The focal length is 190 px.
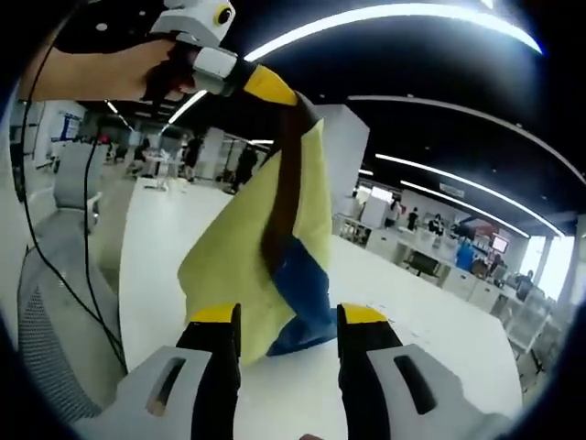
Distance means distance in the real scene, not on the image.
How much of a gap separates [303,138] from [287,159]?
23 mm

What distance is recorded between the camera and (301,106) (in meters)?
0.149

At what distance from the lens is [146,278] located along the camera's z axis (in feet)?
1.053

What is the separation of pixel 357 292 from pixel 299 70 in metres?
3.235

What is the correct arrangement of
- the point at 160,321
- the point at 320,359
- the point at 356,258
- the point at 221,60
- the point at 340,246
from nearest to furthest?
the point at 221,60 < the point at 160,321 < the point at 320,359 < the point at 356,258 < the point at 340,246

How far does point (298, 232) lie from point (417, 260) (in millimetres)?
3304

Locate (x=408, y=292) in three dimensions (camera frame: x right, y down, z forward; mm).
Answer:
(488, 294, 643)

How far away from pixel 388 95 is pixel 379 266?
8.736ft

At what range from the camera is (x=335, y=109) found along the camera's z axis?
112.88 inches

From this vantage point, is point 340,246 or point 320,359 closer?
point 320,359

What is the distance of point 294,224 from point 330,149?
120.41 inches

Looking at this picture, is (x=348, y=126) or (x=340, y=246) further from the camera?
(x=348, y=126)

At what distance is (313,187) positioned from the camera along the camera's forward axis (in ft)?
0.549

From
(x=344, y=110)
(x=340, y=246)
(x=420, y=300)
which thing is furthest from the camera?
(x=344, y=110)

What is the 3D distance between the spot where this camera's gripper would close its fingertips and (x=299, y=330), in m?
0.140

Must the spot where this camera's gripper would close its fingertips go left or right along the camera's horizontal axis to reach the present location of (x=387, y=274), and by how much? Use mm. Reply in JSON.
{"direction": "right", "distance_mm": 451}

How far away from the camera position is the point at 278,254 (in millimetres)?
177

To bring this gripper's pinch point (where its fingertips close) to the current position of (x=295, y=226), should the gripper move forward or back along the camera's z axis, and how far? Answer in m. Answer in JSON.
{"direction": "forward", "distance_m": 0.043}

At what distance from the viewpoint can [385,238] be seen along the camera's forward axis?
2207 millimetres

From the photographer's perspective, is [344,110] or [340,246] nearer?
[340,246]

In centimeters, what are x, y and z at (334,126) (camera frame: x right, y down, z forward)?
(75.6, -155.1, 288.9)

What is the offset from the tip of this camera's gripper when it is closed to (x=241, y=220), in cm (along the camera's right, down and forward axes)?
(-5.4, -5.6, 4.2)

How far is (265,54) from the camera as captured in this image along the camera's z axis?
5.866 feet

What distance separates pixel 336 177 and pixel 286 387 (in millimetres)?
3220

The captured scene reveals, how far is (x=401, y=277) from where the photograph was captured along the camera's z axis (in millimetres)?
805

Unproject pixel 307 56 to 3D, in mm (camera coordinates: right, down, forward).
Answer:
(260, -2340, 2021)

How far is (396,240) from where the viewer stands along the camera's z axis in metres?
2.109
